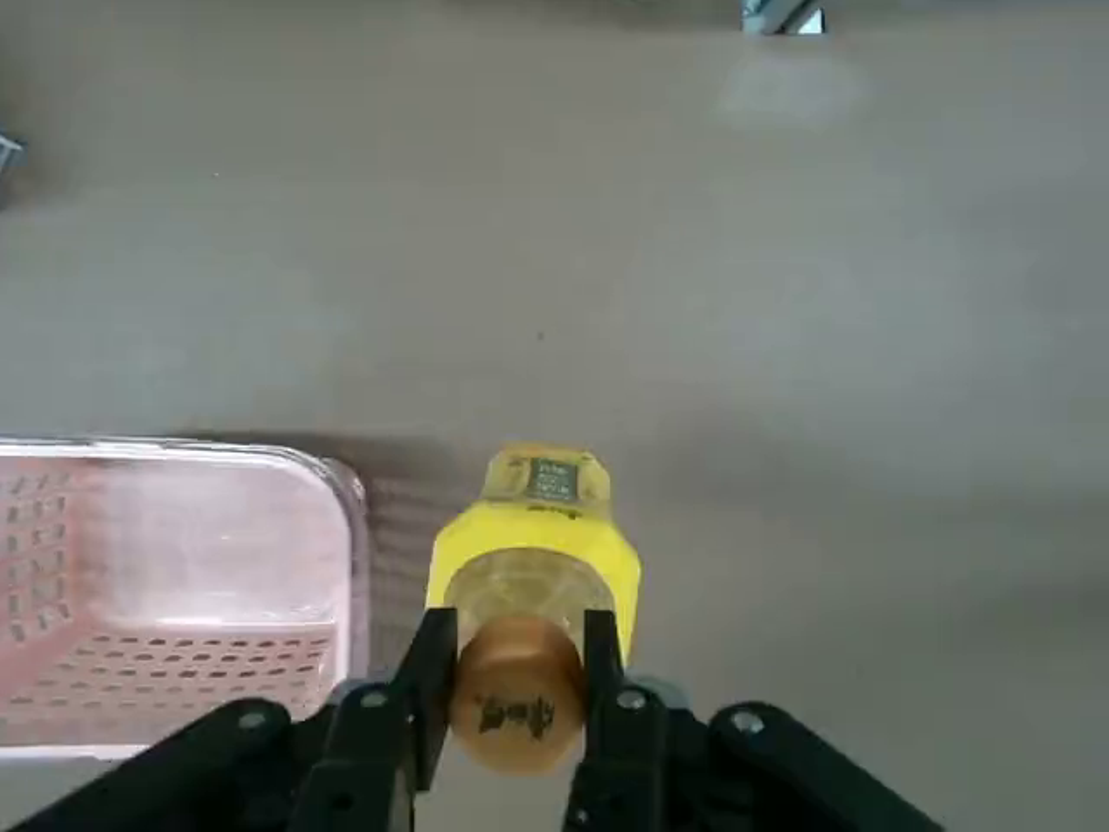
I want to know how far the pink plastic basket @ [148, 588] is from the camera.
56.7 cm.
